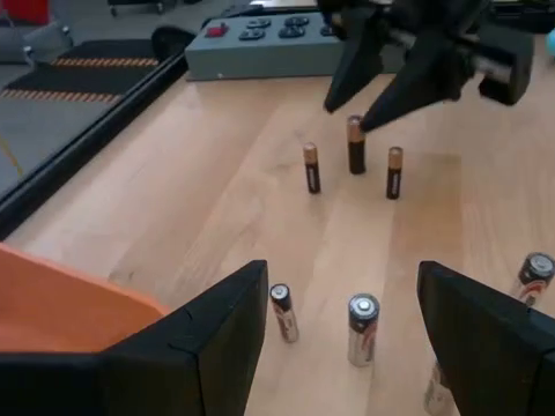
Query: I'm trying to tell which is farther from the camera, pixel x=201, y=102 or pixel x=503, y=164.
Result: Pixel x=201, y=102
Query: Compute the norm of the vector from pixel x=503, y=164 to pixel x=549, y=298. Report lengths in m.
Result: 0.126 m
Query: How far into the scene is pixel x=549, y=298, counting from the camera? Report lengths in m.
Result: 0.199 m
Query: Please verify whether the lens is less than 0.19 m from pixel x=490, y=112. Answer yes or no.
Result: No
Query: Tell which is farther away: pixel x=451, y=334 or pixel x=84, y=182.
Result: Pixel x=84, y=182
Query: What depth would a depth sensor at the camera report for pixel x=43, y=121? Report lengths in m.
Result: 2.356 m
